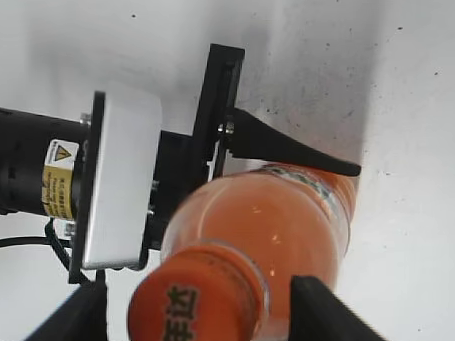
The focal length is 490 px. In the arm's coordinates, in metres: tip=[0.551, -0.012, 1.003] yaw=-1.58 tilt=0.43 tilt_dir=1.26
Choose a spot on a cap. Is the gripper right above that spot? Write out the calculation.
Cap: at (194, 328)
Going straight down, the gripper lands at: (199, 313)
Offset right in the picture ≈ 0.004 m
Offset up in the picture ≈ 0.002 m
Picture right, in the arm's axes = (cos(yaw), sin(yaw)) = (cos(-1.58), sin(-1.58)) = (-0.009, -1.000)
Picture up, in the arm's axes = (-sin(yaw), cos(yaw)) = (1.000, -0.009)
Move = offset right × picture right + offset up × picture up = 0.004 × (-0.009, -1.000) + 0.002 × (1.000, -0.009) = (0.002, -0.004) m
Target = tip + move = (0.551, -0.012) + (0.002, -0.004) = (0.553, -0.016) m
Distance to move = √(0.002² + (-0.004)²) = 0.004 m
Lined up (within 0.02 m)? 0.004 < 0.02, so yes
